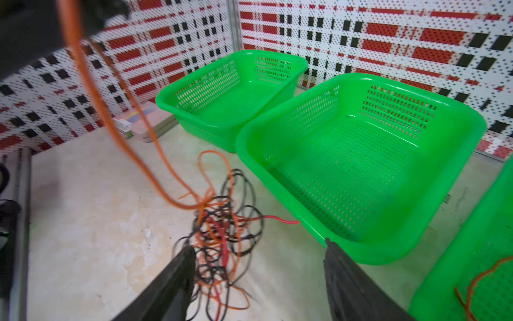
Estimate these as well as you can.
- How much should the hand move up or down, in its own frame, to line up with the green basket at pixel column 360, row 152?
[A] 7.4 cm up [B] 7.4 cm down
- B
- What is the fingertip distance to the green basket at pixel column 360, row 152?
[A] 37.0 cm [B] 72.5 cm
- A
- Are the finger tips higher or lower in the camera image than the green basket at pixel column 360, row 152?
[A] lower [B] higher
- A
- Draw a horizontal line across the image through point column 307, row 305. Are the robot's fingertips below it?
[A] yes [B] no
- B
